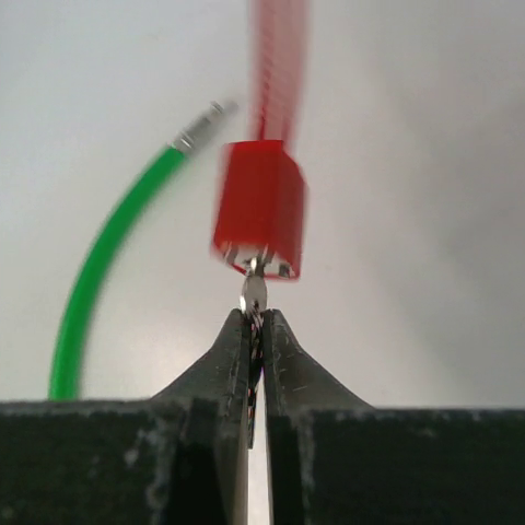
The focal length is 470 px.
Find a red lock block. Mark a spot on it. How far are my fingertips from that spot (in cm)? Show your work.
Where the fingertips would meet: pixel (256, 320), depth: about 14.9 cm
Red lock block: pixel (263, 201), depth: about 13.3 cm
Forward = object depth - fingertip depth = 13.3 - 14.9 = -1.6 cm
Right of the fingertips: about 0.2 cm
Down from the fingertips: about -3.5 cm
Distance = sqrt(forward^2 + right^2 + down^2) = sqrt((-1.6)^2 + 0.2^2 + (-3.5)^2) = 3.9 cm
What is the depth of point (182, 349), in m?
0.24
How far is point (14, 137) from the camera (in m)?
0.32
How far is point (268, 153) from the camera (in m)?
0.14
